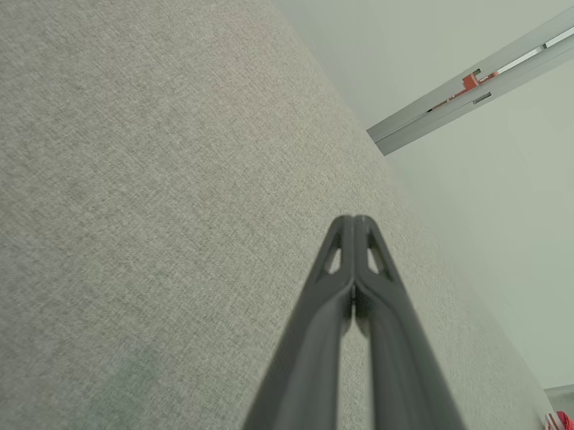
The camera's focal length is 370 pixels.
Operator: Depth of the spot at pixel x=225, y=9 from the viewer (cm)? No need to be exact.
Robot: The camera is 30 cm from the spot at pixel x=225, y=9.
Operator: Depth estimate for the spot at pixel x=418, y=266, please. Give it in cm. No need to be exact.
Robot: I'd say 37 cm.
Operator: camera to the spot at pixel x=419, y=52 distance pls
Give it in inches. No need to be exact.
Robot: Approximately 25 in.
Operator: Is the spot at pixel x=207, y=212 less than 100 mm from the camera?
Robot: No.
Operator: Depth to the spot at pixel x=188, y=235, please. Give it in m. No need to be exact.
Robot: It's about 0.19 m away.
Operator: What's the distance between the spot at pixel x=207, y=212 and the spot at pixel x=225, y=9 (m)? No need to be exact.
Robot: I get 0.19 m.
